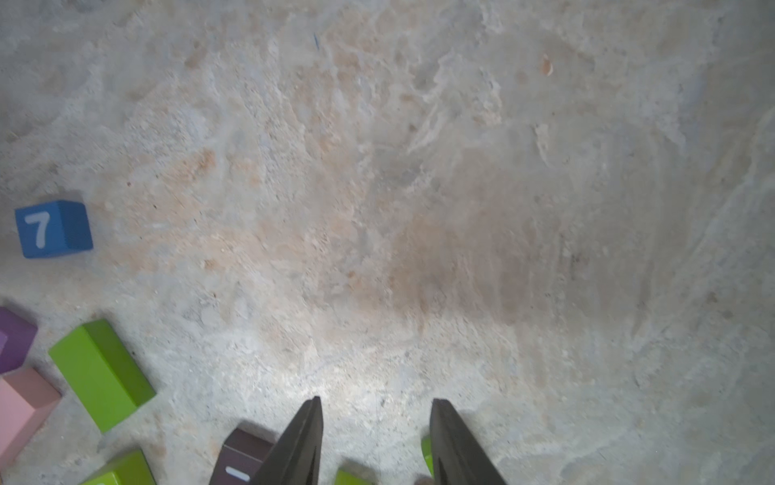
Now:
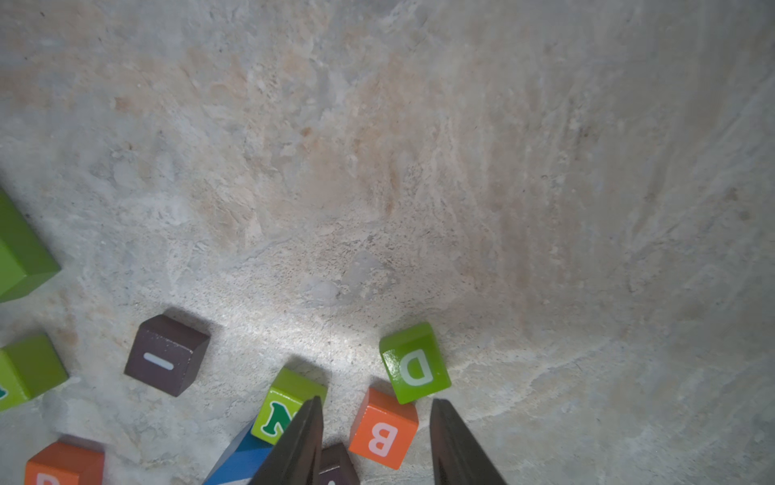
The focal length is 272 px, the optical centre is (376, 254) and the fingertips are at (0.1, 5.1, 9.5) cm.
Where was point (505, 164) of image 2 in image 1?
[514, 287]
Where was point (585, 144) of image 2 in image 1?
[578, 267]
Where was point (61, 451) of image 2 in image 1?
out of view
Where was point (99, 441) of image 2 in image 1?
out of view
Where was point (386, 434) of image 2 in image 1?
out of view
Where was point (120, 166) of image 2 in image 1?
[206, 310]
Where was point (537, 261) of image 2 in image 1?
[551, 364]
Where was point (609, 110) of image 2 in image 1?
[594, 240]
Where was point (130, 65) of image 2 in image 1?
[216, 236]
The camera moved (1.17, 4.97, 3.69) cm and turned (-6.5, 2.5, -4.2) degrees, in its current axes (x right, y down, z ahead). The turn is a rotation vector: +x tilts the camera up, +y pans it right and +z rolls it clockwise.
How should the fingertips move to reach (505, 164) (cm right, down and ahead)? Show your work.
Same point in image 1: (514, 287)
Lens distortion: small, but non-square pixels can throw off triangulation
Estimated depth ≈ 14.3 cm
Right of the camera ≈ 6.8 cm
Down from the camera ≈ -4.4 cm
Offset = (right, down, depth) - fingertips = (6.8, -4.4, 14.3) - (0.1, 5.1, 9.5) = (6.7, -9.5, 4.8) cm
Between the fingers? no
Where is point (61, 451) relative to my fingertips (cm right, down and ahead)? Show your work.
Same point in image 1: out of view, so can't triangulate
Estimated depth ≈ 16.1 cm
Right of the camera ≈ -18.8 cm
Down from the camera ≈ 10.9 cm
Offset = (right, down, depth) - fingertips = (-18.8, 10.9, 16.1) - (0.1, 5.1, 9.5) = (-18.9, 5.8, 6.6) cm
Between the fingers? no
